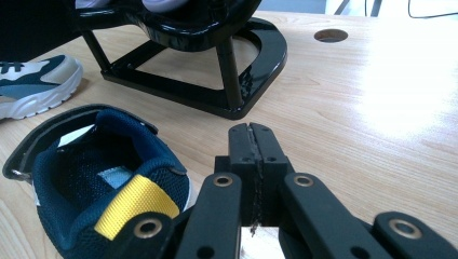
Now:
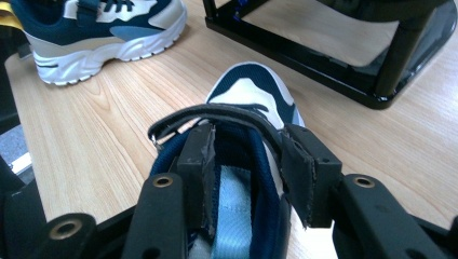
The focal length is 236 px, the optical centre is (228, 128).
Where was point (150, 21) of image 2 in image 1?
[42, 78]
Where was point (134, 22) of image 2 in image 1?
[24, 80]
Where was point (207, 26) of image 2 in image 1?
[104, 78]
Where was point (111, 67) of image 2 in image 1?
[1, 127]
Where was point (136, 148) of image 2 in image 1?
[18, 197]
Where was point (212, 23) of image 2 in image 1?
[106, 75]
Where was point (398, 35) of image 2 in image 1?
[219, 60]
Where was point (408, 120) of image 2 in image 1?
[258, 123]
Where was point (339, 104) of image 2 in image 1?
[208, 121]
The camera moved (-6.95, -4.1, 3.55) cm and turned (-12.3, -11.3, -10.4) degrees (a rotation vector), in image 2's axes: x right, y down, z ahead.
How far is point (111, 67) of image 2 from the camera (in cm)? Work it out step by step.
In image 1: (1, 127)
Lens distortion: small
With the camera's turn undone = (1, 127) rotated by (12.3, 11.3, 10.4) degrees = (78, 47)
Parallax in x = 78 − 111 = -33 px
Pixels from centre = 78 − 228 = -150 px
Depth = (focal length × move right − pixels from centre × move ahead) ÷ parallax = (236 × (-6.95) − (-150) × 3.55) ÷ (-33) = (-1640.2 − (-532.5)) ÷ (-33) = -1107.7 ÷ (-33) = 33.6 cm
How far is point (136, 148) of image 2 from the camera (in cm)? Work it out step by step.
In image 1: (18, 197)
Lens distortion: small
With the camera's turn undone = (18, 197) rotated by (12.3, 11.3, 10.4) degrees = (90, 110)
Parallax in x = 90 − 136 = -46 px
Pixels from centre = 90 − 228 = -138 px
Depth = (focal length × move right − pixels from centre × move ahead) ÷ parallax = (236 × (-6.95) − (-138) × 3.55) ÷ (-46) = (-1640.2 − (-489.9)) ÷ (-46) = -1150.3 ÷ (-46) = 25.0 cm
